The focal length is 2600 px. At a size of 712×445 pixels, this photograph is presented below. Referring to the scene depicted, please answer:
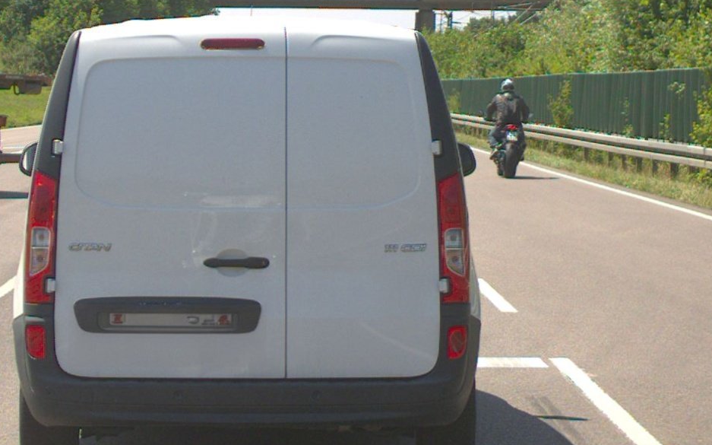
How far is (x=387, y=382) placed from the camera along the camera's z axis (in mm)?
9409

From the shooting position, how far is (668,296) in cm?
1915

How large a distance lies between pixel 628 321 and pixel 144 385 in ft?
26.9

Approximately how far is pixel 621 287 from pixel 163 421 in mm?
10826

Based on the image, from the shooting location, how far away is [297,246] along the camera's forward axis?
934cm

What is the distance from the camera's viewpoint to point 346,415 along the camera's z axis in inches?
368

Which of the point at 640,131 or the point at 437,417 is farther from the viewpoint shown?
the point at 640,131

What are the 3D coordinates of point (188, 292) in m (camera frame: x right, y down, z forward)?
(-0.60, 0.25, 9.35)

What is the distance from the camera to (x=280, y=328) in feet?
30.3

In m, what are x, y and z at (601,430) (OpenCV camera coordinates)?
(1.11, 0.93, 11.84)

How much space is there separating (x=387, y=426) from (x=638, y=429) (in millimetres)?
2614

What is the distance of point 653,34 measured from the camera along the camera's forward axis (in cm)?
6288

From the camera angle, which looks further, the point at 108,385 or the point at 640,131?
the point at 640,131

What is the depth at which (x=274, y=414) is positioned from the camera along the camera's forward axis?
368 inches

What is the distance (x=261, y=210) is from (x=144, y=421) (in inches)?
33.7

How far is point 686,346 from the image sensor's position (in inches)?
615

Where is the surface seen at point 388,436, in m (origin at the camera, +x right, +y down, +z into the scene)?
(0.12, 0.76, 9.34)

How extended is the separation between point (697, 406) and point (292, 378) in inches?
149

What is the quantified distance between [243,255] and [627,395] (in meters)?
4.19

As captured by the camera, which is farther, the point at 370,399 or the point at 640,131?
the point at 640,131

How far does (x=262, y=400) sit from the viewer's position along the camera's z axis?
30.5 feet
